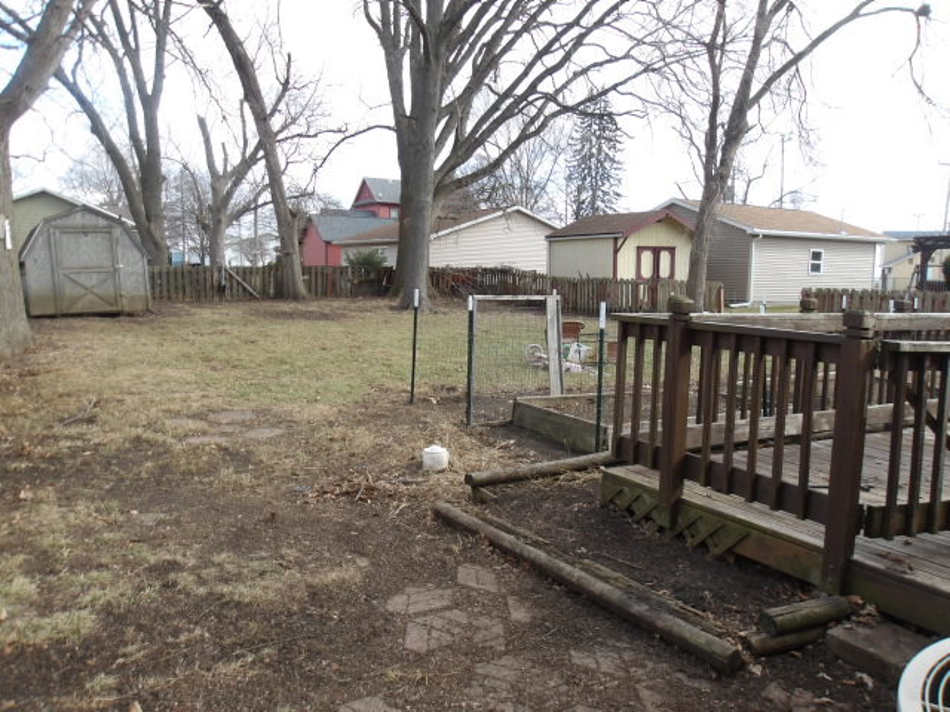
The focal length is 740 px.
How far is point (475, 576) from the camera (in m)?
3.439
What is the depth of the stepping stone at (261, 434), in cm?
620.5
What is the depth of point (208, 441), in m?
5.943
